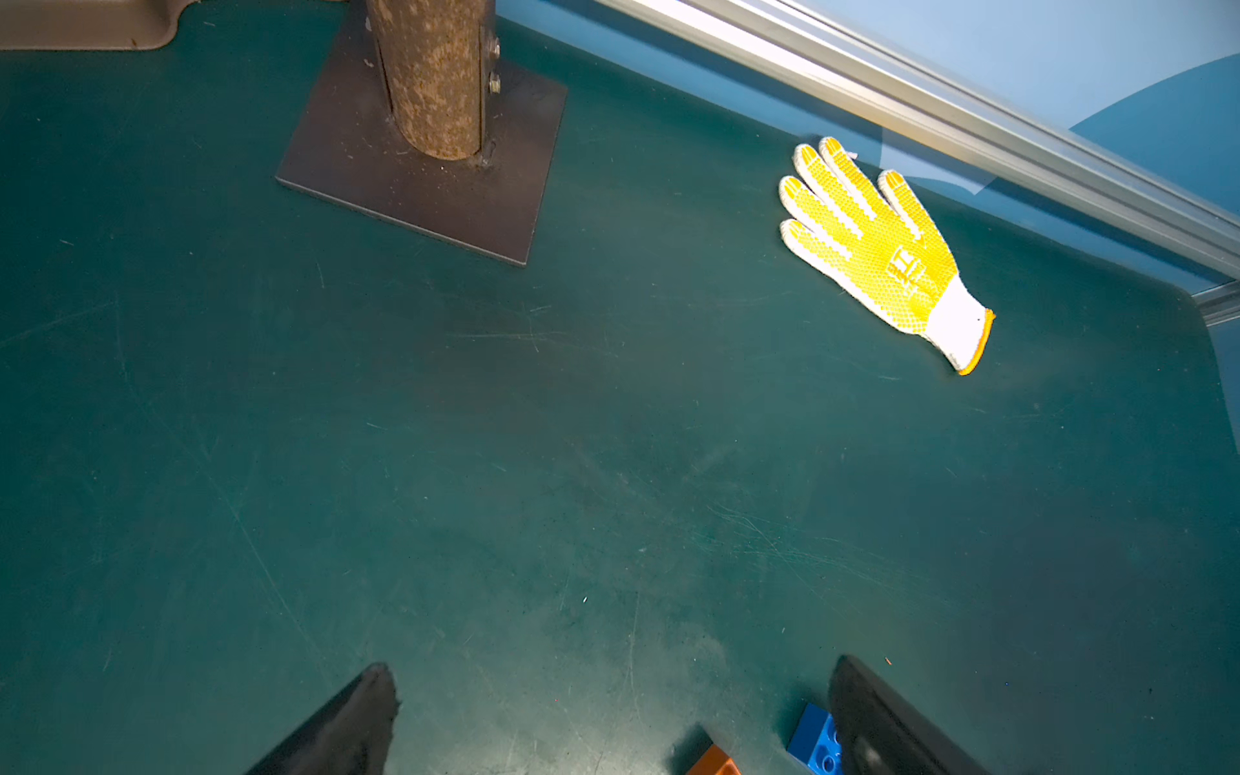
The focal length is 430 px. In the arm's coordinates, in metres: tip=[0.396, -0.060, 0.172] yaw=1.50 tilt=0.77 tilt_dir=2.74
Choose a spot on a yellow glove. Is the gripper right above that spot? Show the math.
Yellow glove: at (878, 248)
Where the gripper would land: (528, 576)
Gap right in the picture ≈ 0.282 m
Gap up in the picture ≈ 0.240 m
Picture right, in the arm's axes = (cos(yaw), sin(yaw)) = (cos(1.50), sin(1.50)) = (0.071, 0.997)
Picture up, in the arm's axes = (-sin(yaw), cos(yaw)) = (-0.997, 0.071)
Move = gap right · picture right + gap up · picture up = 0.282 · (0.071, 0.997) + 0.240 · (-0.997, 0.071) = (-0.219, 0.298) m
Target = tip + move = (0.396, -0.060) + (-0.219, 0.298) = (0.177, 0.238) m
Length of the move = √((-0.219)² + 0.298²) = 0.370 m
Lined up (within 0.02 m)? 0.370 ≥ 0.02, so no
